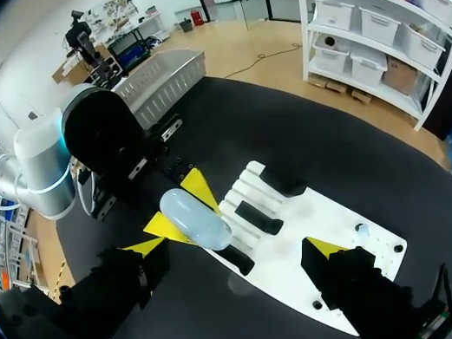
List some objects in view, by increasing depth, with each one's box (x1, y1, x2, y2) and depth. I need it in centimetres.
plastic water bottle: [160, 188, 232, 251], 10.4 cm
white plastic board: [219, 161, 407, 336], 21.5 cm
white plastic basket: [113, 49, 206, 129], 51.4 cm
white storage bin: [350, 45, 388, 87], 92.3 cm
white storage bin: [313, 35, 350, 74], 109.9 cm
cardboard box: [351, 88, 372, 104], 116.9 cm
cardboard box: [325, 80, 347, 94], 128.0 cm
cardboard box: [308, 74, 328, 88], 139.2 cm

